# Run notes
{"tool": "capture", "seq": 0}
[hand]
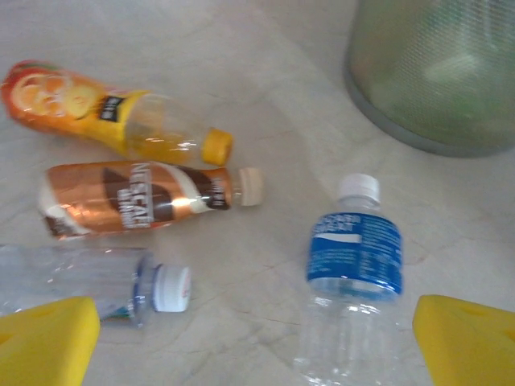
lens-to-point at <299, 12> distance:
0.406 m
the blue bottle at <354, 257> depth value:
0.197 m
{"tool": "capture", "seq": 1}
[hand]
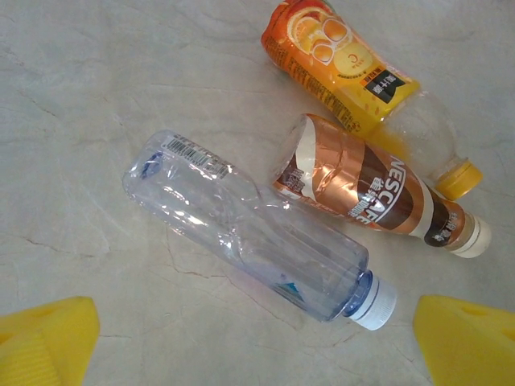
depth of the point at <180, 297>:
0.211 m
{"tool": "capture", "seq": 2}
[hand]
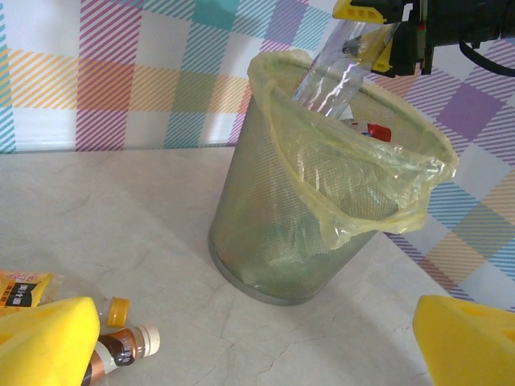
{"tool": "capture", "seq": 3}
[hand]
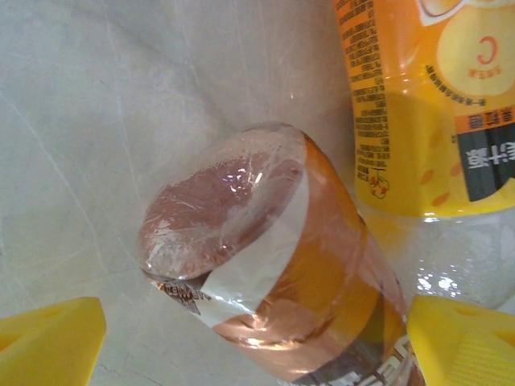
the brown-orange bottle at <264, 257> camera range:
0.062 m
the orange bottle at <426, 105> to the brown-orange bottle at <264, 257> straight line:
0.074 m
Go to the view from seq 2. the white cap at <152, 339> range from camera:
0.333 m
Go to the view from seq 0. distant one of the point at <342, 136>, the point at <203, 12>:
the point at <203, 12>
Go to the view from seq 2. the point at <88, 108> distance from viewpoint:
0.539 m
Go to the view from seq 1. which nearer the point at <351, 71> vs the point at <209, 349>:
the point at <209, 349>
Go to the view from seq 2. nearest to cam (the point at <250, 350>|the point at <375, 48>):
the point at <375, 48>
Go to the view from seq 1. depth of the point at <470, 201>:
0.272 m
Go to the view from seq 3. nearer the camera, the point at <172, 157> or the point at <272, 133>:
the point at <272, 133>
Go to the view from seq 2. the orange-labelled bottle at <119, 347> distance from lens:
0.307 m
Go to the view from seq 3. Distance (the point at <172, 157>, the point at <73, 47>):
0.046 m
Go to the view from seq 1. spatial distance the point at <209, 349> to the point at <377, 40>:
0.334 m
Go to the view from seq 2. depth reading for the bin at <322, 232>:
0.331 m
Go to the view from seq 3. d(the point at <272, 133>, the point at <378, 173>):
0.050 m
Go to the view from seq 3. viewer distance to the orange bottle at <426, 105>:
0.097 m
